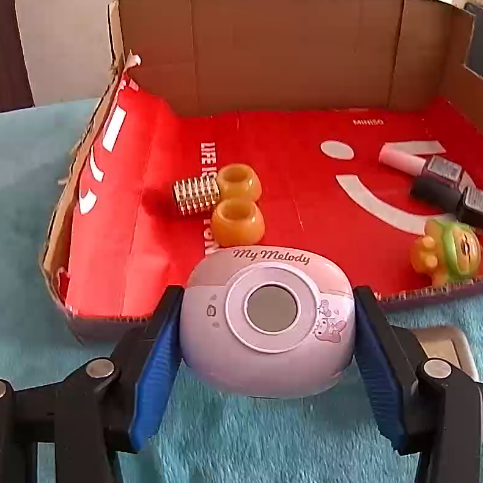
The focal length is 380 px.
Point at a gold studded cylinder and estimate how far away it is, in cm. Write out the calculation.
Location: (196, 196)
Endpoints: (175, 200), (219, 190)
Size in the image = √((219 - 175)² + (200 - 190)²) = 45 px
Physical size ≈ 3.2 cm
Distance = focal length × physical size / size in the image = 380 × 3.2 / 45 = 27.0 cm
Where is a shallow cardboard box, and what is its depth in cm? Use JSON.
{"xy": [213, 47], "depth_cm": 34.3}
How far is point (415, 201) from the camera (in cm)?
29.3
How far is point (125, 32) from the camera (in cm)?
31.8
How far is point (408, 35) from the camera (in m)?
0.356
